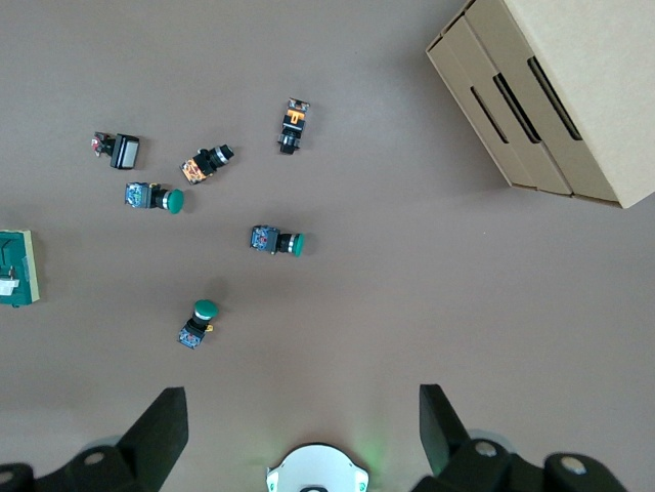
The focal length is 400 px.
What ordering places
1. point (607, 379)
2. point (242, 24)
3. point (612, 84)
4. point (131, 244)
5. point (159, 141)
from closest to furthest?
point (612, 84) < point (242, 24) < point (159, 141) < point (131, 244) < point (607, 379)

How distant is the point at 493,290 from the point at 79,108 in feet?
2.319

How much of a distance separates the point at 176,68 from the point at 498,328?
0.653 m

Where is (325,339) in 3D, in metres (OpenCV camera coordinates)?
(-0.007, 0.157, 0.675)

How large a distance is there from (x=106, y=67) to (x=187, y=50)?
123 millimetres

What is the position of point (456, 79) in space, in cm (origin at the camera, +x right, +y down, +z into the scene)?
(17.0, -22.5, 52.8)

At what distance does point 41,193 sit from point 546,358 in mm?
875

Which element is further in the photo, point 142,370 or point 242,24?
point 142,370

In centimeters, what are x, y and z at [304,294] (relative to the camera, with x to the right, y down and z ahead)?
(-4.2, 7.8, 65.6)

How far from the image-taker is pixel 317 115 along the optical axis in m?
0.588

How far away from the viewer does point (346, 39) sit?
22.13 inches

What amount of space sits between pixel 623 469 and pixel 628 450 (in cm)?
4.3

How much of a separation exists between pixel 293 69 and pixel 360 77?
0.324ft

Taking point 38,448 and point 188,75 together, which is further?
point 38,448

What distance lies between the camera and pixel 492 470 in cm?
9.5

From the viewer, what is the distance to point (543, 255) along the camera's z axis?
634mm

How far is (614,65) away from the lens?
33.6 centimetres

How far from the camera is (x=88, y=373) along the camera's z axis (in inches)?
27.37

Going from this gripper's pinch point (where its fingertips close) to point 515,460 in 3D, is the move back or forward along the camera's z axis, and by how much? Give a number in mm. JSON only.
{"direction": "back", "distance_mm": 60}

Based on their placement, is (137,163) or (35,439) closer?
(137,163)

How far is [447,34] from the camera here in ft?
1.524

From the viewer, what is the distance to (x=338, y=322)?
2.189 ft

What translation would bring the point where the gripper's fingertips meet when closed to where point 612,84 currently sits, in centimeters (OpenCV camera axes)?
(25.6, -20.1, 17.6)

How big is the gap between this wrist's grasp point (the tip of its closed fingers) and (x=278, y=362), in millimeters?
546

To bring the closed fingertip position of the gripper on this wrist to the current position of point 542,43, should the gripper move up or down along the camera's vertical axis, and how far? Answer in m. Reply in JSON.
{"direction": "up", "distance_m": 0.233}

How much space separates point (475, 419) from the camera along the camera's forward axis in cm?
70.9

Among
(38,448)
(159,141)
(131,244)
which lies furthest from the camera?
(38,448)
